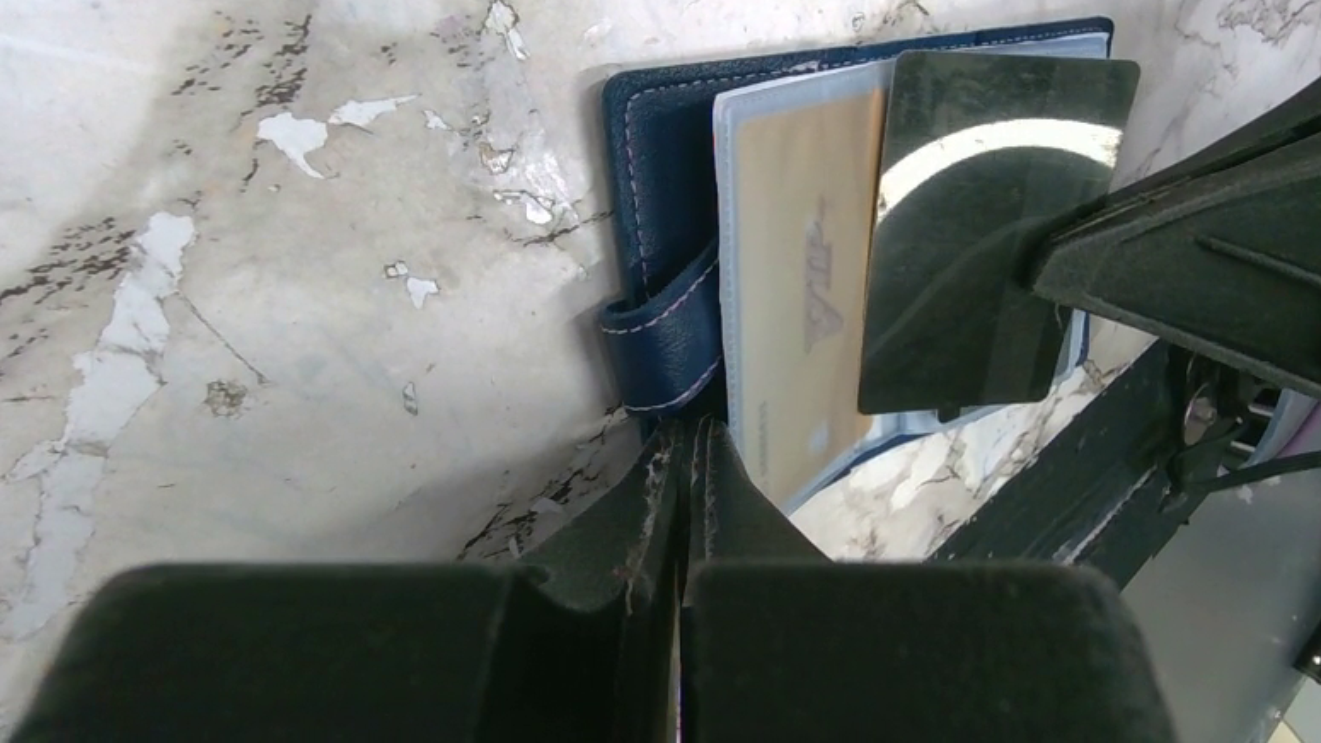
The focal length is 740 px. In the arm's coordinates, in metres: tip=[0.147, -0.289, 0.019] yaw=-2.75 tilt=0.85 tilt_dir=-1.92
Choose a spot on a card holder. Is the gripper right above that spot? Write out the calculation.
Card holder: at (665, 321)
Where the gripper would land: (673, 424)
Offset right in the image: about -0.010 m
Offset up in the image: about 0.027 m
Image right, in the arm's axes = (cos(yaw), sin(yaw)) = (cos(-2.75), sin(-2.75)) = (-0.924, -0.382)
Image up, in the arm's axes = (-sin(yaw), cos(yaw)) = (0.382, -0.924)
Move = offset right * image right + offset up * image up = -0.010 * (-0.924, -0.382) + 0.027 * (0.382, -0.924) = (0.020, -0.021) m
Goal = tip + move = (0.147, -0.289) + (0.020, -0.021) = (0.167, -0.310) m
Distance to move = sqrt(0.020^2 + (-0.021)^2) = 0.029 m
Lined up (within 0.02 m)? 0.029 >= 0.02, so no
